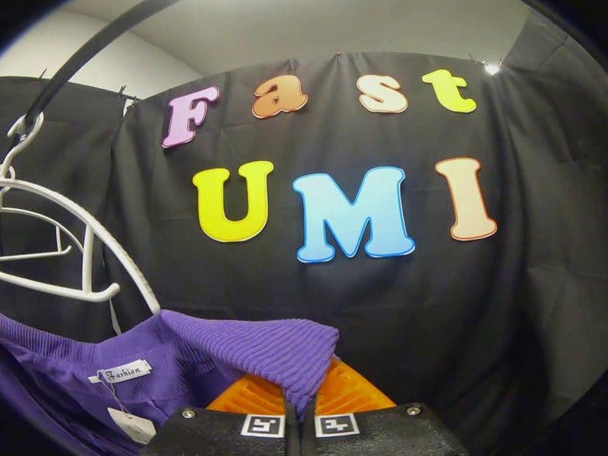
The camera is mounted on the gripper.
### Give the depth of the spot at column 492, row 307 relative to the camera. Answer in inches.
~26.2in

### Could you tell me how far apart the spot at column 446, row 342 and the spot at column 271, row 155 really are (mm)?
~1023mm

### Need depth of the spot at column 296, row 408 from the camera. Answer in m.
~0.074m

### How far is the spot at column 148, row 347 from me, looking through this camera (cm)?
~13.7cm

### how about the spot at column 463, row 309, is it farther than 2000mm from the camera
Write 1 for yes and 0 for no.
0

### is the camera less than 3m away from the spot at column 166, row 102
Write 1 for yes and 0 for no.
1

